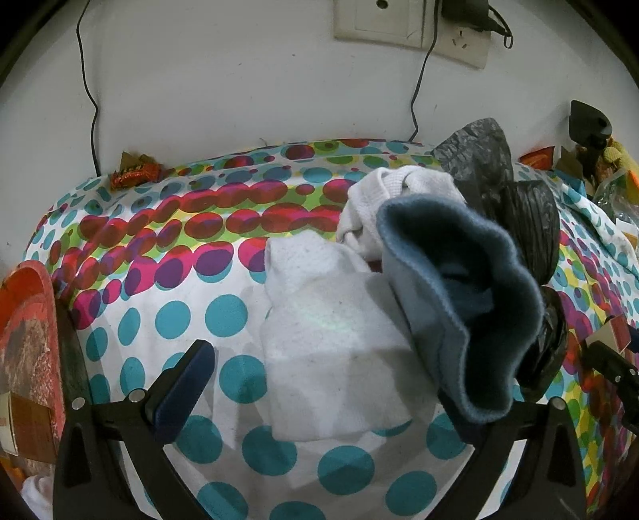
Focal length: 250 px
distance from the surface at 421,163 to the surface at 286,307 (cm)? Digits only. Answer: 21.6
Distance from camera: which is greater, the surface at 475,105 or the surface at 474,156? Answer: surface at 475,105
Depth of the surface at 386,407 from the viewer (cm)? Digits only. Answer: 6.0
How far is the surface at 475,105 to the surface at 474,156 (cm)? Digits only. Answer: 20.6
